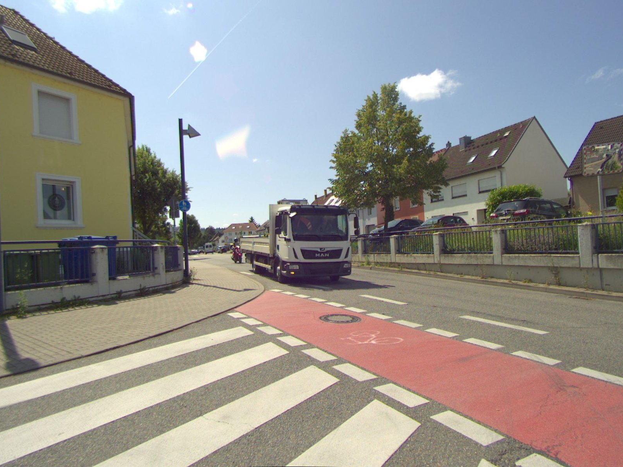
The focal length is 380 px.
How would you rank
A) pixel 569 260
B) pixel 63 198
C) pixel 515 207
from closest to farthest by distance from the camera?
pixel 569 260 < pixel 515 207 < pixel 63 198

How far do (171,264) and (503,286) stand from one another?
1052 cm

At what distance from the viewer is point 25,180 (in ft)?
41.1

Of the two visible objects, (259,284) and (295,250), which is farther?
(295,250)

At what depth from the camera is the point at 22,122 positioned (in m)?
12.6

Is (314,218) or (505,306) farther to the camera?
(314,218)

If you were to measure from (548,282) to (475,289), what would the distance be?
239 centimetres

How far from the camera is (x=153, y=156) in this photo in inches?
1782

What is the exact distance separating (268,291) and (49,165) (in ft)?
31.2

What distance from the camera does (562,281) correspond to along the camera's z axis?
1139 cm

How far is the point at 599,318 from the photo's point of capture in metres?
7.25

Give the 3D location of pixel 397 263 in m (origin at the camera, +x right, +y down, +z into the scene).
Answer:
(3.79, 1.27, 17.15)

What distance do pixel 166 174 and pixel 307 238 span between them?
119ft

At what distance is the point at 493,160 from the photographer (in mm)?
38017

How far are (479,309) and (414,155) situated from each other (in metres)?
13.8

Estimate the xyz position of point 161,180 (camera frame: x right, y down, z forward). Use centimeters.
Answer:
(-1727, -585, 4342)

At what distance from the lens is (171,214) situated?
15.5m

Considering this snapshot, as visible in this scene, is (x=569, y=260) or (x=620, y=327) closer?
(x=620, y=327)

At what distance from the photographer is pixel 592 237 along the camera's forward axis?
10.8 meters

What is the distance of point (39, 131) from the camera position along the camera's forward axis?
13.1 metres

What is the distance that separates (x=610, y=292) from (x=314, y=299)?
298 inches

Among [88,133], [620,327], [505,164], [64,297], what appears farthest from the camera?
[505,164]

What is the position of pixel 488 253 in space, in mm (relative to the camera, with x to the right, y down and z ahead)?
(5976, 648, 13264)
